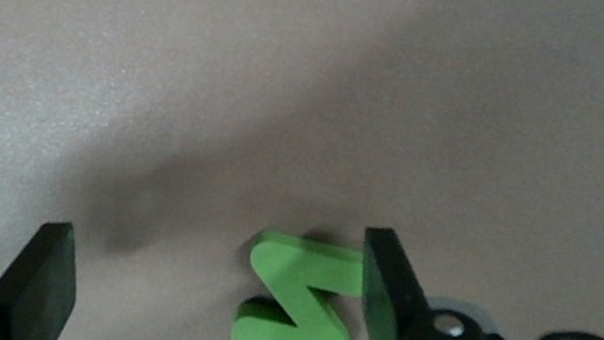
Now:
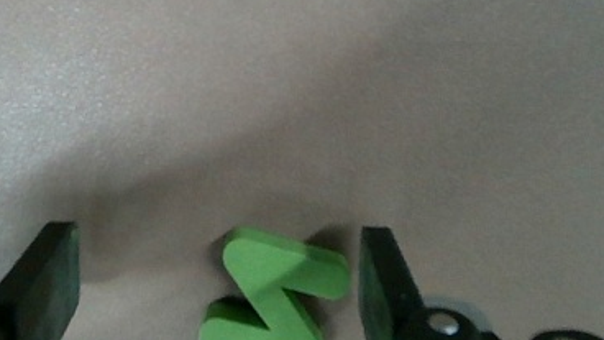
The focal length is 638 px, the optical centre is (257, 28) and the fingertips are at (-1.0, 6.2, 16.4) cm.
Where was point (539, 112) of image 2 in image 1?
[546, 112]
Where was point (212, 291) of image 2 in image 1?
[243, 290]
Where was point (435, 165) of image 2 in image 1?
[448, 165]
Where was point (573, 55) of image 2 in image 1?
[577, 56]
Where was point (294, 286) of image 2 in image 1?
[318, 285]
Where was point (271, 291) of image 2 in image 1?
[297, 290]
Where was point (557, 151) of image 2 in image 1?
[566, 149]
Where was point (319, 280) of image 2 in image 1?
[341, 278]
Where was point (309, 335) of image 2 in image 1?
[335, 331]
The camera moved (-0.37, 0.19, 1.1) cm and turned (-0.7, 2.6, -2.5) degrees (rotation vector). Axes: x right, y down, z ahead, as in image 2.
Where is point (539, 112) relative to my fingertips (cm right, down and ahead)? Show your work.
Match in image 1: (546, 112)
Lens distortion: small
Corrected for the turn = (546, 112) rotated by (0.7, -2.6, 2.5) degrees = (508, 114)
Disparity in x = 508 - 539 = -31 px
Pixels from centre = 508 - 257 = 251 px
Depth = (focal length · move right - pixels from centre · move ahead) / disparity = (638 · (-0.37) - 251 · 1.1) / (-31) = (-236.06 - 276.1) / (-31) = -512.16 / (-31) = 16.5 cm
Right of the camera = (x - centre x) · depth / focal length = (539 - 257) · 16.5 / 638 = 7.3 cm
Down from the camera = (y - centre y) · depth / focal length = (112 - 28) · 16.5 / 638 = 2.2 cm
From the fingertips = (right, down, depth) - fingertips = (7.3, 2.2, 16.5) - (-1.0, 6.2, 16.4) = (8.3, -4.0, 0.1) cm
Is that point where the fingertips would close? no
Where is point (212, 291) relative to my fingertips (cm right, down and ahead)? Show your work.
Match in image 1: (243, 290)
Lens distortion: small, but the point shifts too little to triangulate reliably
Depth by eye ≈ 16.2 cm
Right of the camera = (x - centre x) · depth / focal length = (212 - 257) · 16.2 / 638 = -1.1 cm
Down from the camera = (y - centre y) · depth / focal length = (291 - 28) · 16.2 / 638 = 6.7 cm
From the fingertips = (right, down, depth) - fingertips = (-1.1, 6.7, 16.2) - (-1.0, 6.2, 16.4) = (-0.1, 0.5, -0.2) cm
Is that point where the fingertips would close? yes
